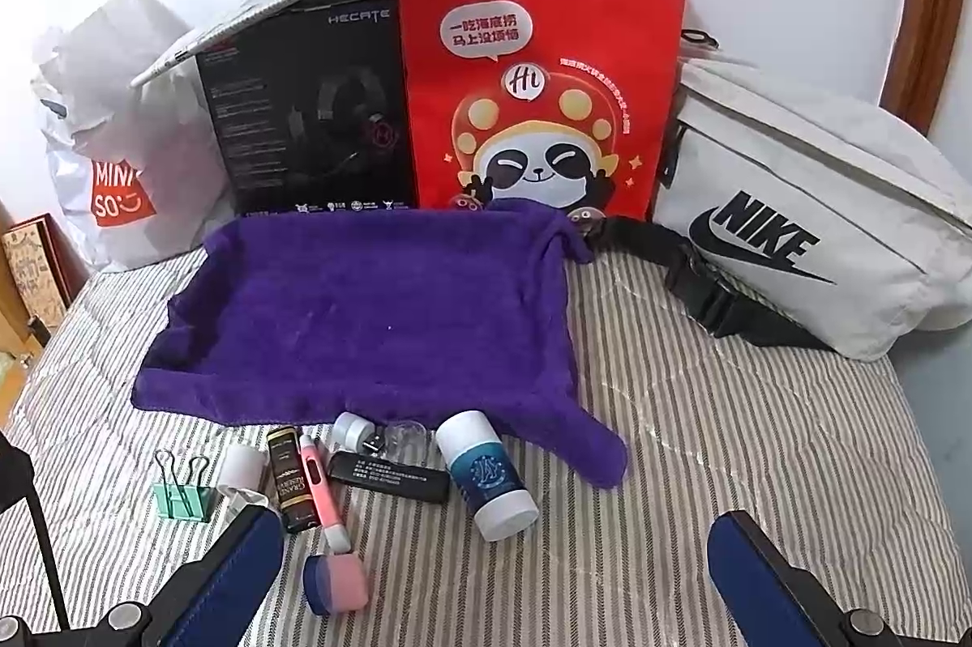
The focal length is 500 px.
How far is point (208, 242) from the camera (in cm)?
43.7
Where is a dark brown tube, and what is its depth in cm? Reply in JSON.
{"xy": [290, 477], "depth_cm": 30.2}
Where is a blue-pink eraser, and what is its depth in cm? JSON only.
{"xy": [333, 582], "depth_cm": 25.1}
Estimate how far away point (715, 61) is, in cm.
33.4
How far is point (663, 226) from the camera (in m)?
0.45
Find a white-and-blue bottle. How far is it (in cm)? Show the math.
Location: (490, 474)
Edges: (454, 416), (516, 534)
Span in pixels = sqrt((516 - 454)^2 + (534 - 416)^2) = 133 px
Physical span ≈ 8.0 cm
Distance = focal length * physical span / span in pixels = 500 * 8.0 / 133 = 30.1 cm
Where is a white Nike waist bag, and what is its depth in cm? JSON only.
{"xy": [828, 215], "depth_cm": 31.8}
